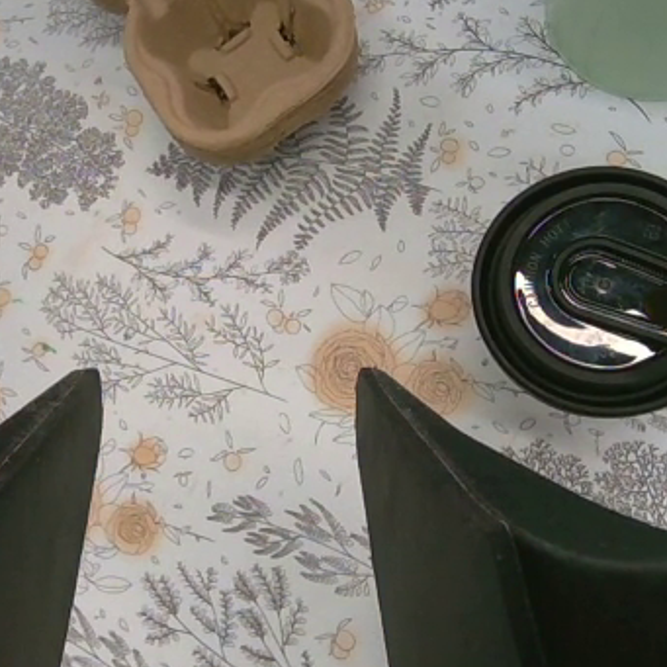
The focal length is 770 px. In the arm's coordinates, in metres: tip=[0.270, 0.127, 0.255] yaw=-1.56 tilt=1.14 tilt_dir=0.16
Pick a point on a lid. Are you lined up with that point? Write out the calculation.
Lid: at (609, 296)
Where the gripper would land if it went straight down: (386, 441)
Offset right in the image ~ 0.090 m
Offset up in the image ~ 0.042 m
Image right, in the arm's axes = (cos(yaw), sin(yaw)) = (cos(-1.56), sin(-1.56)) = (0.011, -1.000)
Image up, in the arm's axes = (-sin(yaw), cos(yaw)) = (1.000, 0.011)
Move = offset right * image right + offset up * image up = 0.090 * (0.011, -1.000) + 0.042 * (1.000, 0.011) = (0.043, -0.090) m
New position = tip + move = (0.270, 0.127) + (0.043, -0.090) = (0.313, 0.037) m
Distance to move = sqrt(0.043**2 + (-0.090)**2) = 0.100 m
Lined up (within 0.02 m)? 0.100 >= 0.02, so no
